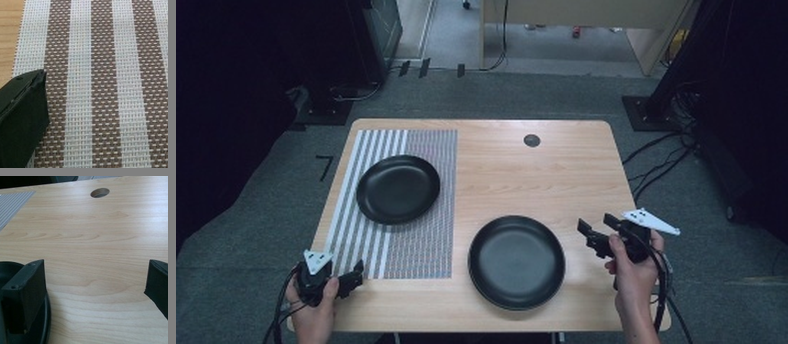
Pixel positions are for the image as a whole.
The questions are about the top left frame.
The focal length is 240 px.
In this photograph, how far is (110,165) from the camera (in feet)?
0.308

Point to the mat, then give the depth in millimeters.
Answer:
(153,48), 114 millimeters

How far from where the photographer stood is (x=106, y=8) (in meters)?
0.129

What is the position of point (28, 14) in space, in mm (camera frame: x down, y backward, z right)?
(-38, -134, -29)

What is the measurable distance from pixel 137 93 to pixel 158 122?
0.61 inches

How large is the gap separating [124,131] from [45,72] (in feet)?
0.130

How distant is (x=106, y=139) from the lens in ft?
0.323

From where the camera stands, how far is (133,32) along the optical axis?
0.120m

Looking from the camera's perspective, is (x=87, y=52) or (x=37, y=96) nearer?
(x=37, y=96)

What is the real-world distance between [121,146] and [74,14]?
7.4cm

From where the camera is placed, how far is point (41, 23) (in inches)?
5.13

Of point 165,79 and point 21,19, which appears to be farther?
point 21,19

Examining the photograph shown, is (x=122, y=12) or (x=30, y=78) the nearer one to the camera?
(x=30, y=78)

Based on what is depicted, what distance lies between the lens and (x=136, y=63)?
0.112 m

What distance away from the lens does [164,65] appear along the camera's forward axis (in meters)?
0.109

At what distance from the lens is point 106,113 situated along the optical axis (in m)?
0.103

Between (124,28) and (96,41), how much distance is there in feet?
0.055

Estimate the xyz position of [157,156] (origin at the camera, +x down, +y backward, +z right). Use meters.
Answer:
(0.029, -0.092, 0.029)
